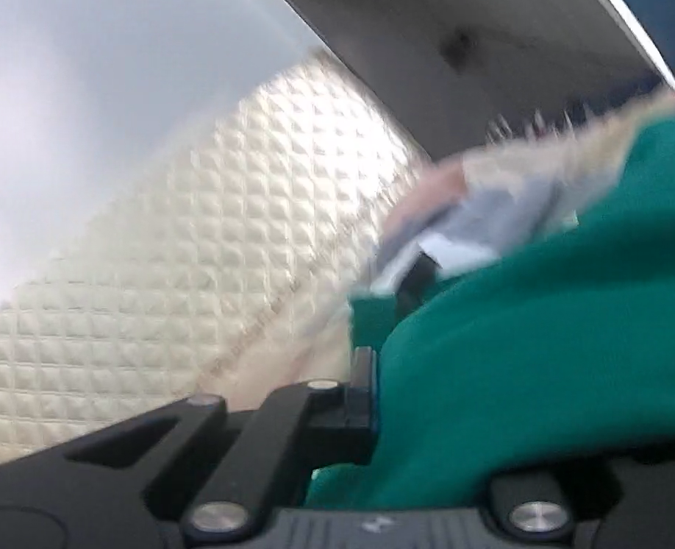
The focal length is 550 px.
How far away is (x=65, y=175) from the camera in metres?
1.04

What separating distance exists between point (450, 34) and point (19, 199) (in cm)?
130.1

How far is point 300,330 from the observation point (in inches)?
43.91

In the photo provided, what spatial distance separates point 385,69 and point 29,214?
1.04 metres

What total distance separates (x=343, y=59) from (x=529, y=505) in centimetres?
152.4

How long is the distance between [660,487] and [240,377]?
1.03 meters

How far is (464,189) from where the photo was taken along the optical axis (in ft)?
2.61

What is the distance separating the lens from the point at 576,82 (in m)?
1.40

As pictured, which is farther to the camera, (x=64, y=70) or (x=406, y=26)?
(x=406, y=26)

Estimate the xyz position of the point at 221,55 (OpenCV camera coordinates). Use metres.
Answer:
(-0.296, -0.539, 1.261)

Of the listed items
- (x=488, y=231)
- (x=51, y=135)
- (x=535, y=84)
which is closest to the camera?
(x=488, y=231)

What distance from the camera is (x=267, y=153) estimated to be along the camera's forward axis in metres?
1.21

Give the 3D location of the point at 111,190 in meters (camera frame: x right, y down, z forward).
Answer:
(-0.484, -0.173, 1.082)

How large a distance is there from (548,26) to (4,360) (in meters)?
1.56

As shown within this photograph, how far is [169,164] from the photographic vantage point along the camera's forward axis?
3.637 ft

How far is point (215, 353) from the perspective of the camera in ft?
3.45

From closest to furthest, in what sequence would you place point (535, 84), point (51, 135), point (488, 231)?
point (488, 231)
point (51, 135)
point (535, 84)

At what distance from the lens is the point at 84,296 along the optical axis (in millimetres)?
977

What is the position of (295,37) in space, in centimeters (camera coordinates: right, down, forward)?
(-12.1, -63.9, 137.7)

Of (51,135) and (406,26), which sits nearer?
(51,135)

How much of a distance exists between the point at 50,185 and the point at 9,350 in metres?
0.36

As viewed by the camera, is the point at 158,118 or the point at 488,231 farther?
the point at 158,118

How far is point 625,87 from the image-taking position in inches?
50.86
